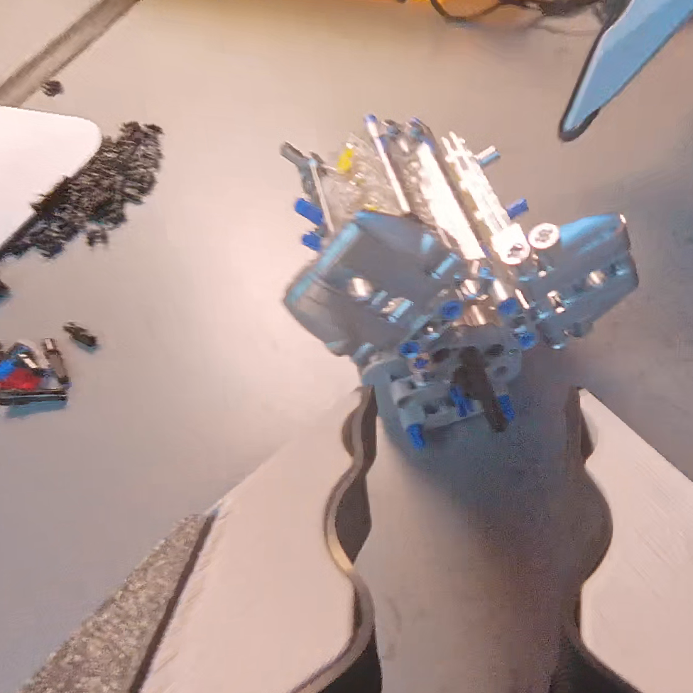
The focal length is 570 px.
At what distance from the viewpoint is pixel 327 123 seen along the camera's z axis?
0.343 meters

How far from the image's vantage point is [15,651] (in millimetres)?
193

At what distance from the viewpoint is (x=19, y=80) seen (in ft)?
1.459

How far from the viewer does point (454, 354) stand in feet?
0.519

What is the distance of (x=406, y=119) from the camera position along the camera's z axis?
33.0cm

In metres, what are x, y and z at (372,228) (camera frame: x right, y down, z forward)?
(0.008, -0.023, 0.128)

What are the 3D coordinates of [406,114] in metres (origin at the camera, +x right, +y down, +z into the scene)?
(0.039, -0.119, 0.333)

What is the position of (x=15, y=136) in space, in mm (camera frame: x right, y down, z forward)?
(-170, -106, 392)

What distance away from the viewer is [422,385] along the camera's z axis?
168 mm

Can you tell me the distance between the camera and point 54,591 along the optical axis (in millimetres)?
203

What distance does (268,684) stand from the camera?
0.213 feet

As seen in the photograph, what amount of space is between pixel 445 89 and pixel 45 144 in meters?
0.217

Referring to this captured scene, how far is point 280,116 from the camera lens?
0.357 metres

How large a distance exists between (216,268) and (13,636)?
0.163m
